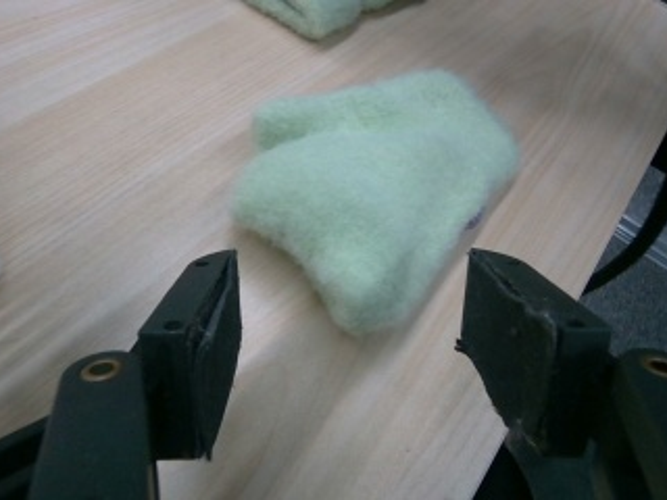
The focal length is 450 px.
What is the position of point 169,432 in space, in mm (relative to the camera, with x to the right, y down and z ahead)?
(-26, 29, 72)

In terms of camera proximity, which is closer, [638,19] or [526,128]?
[526,128]

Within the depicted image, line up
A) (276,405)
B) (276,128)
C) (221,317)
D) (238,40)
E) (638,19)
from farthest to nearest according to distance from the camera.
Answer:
1. (638,19)
2. (238,40)
3. (276,128)
4. (276,405)
5. (221,317)

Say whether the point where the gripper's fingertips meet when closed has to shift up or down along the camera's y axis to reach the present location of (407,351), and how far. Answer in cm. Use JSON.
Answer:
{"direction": "down", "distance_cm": 2.4}

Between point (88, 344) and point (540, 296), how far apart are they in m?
0.114

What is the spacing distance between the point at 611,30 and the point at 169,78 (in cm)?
24.7

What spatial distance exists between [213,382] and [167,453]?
1.3cm

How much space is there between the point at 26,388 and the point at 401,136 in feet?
0.424

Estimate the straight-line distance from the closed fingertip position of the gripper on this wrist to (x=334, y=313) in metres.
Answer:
0.020

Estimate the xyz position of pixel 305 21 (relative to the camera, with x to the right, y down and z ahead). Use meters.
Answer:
(-0.013, -0.105, 0.206)

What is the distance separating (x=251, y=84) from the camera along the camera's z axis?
18.6cm

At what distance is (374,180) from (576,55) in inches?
7.28

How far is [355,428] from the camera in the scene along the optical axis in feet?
0.416

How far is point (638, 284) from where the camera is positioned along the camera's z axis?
998mm

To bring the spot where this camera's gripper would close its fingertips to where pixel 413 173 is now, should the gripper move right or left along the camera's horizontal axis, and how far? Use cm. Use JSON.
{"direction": "right", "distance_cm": 1.8}

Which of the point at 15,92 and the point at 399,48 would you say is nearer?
the point at 15,92

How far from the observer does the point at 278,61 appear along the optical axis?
0.196 meters

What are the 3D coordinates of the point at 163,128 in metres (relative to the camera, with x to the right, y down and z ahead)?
(-0.063, -0.045, 0.165)

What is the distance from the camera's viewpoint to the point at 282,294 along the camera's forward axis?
0.142 metres

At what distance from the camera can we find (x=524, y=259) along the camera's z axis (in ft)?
0.557

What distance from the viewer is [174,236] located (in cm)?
14.4

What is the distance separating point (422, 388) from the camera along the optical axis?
0.448ft

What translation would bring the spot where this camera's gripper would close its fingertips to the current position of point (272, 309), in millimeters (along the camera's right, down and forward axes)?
(-25, 11, 25)

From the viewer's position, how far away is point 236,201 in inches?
5.33

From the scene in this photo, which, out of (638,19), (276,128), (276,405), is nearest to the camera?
(276,405)
